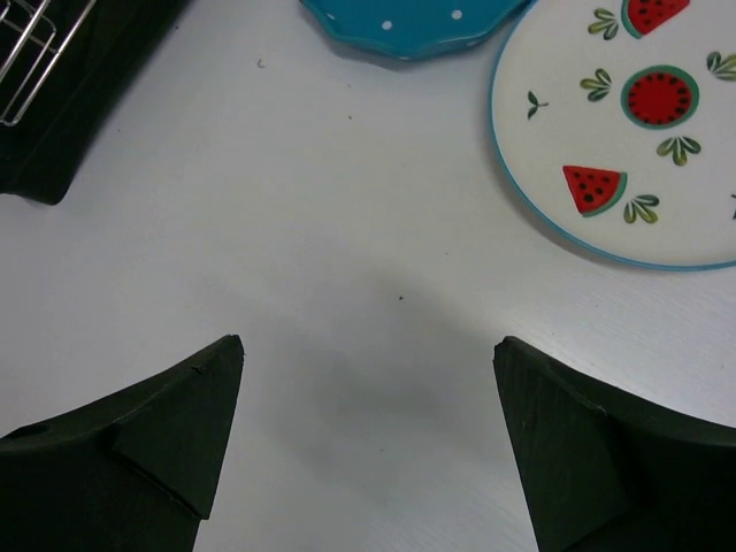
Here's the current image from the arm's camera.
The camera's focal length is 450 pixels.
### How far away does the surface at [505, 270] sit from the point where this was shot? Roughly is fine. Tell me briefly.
Close to 11 inches.

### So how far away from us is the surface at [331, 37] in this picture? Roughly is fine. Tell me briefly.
13 inches or so.

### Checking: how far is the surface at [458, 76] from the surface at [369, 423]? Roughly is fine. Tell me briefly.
Approximately 9 inches.

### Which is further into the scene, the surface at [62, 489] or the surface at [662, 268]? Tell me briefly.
Looks like the surface at [662, 268].

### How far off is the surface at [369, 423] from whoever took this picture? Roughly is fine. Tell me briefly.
11 inches.

